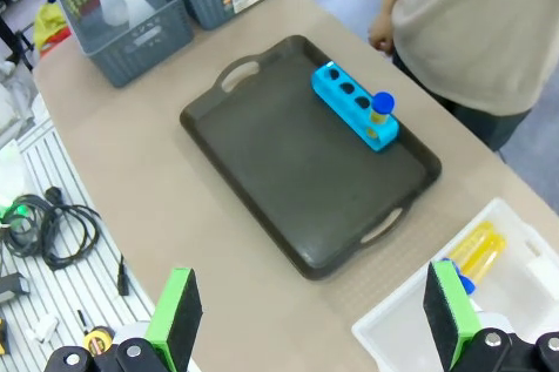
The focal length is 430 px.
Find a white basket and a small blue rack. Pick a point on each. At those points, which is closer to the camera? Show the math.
White basket: at (529, 286), depth ≈ 58.9 cm
Small blue rack: at (341, 92), depth ≈ 69.8 cm
Comparison: 58.9 < 69.8
Closer to the camera: white basket
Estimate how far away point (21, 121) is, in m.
1.863
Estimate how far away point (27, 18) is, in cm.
224.2
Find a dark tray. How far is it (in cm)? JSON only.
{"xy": [327, 195], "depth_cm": 68.2}
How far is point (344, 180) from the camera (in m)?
0.692
